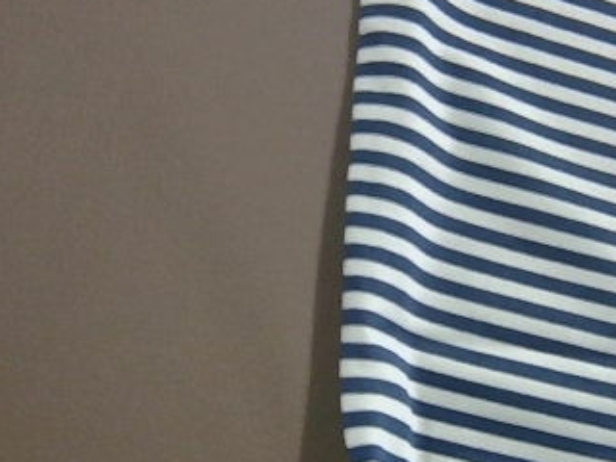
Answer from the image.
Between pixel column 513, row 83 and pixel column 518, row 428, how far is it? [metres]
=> 0.074
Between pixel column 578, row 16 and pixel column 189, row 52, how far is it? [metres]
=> 0.086
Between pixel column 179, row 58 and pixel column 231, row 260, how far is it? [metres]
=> 0.042
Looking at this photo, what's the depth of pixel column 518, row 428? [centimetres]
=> 17.4
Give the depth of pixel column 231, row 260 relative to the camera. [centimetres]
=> 17.6
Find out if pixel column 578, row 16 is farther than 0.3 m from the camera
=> No
